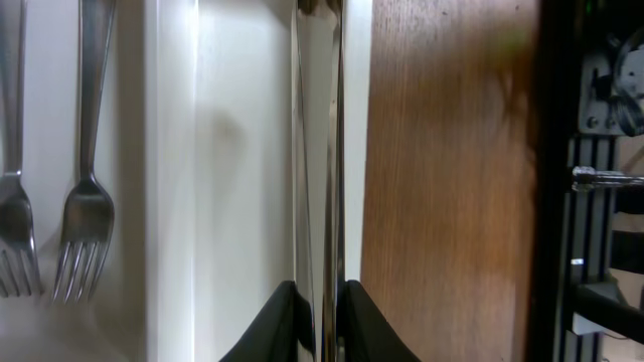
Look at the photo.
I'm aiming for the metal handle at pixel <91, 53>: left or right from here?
left
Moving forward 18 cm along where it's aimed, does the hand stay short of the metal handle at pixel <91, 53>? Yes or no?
no
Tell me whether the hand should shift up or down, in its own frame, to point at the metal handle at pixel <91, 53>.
up
